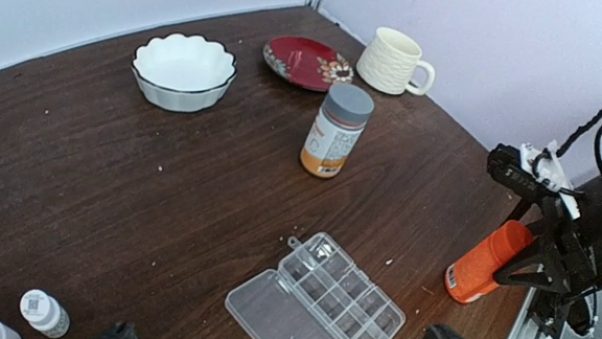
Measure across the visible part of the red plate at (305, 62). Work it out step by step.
Physical size ~ 15.4 cm
Edges: (264, 45), (350, 81)
Size in the image = sqrt((350 - 264)**2 + (81 - 45)**2) = 93 px
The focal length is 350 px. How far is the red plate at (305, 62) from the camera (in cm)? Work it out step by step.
Distance = focal length * physical size / size in the image = 350 * 15.4 / 93 = 58.0 cm
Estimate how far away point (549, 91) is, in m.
0.491
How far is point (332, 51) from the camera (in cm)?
60.8
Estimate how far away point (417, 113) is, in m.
0.582
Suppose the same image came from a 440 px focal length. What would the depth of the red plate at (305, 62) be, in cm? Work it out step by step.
Distance = focal length * physical size / size in the image = 440 * 15.4 / 93 = 72.9 cm
